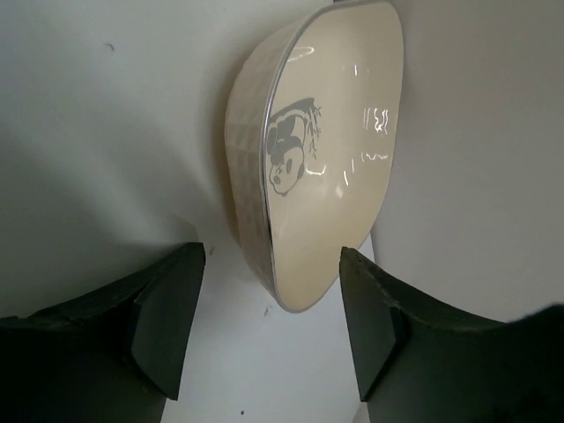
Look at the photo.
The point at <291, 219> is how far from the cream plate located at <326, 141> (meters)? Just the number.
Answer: 0.051
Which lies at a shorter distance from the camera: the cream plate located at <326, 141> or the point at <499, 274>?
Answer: cream plate located at <326, 141>
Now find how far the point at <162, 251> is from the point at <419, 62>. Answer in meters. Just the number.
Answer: 0.171
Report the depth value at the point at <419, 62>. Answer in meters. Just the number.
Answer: 0.194
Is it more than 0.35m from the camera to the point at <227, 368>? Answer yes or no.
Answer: No
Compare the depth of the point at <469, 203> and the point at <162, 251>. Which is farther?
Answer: point at <469, 203>
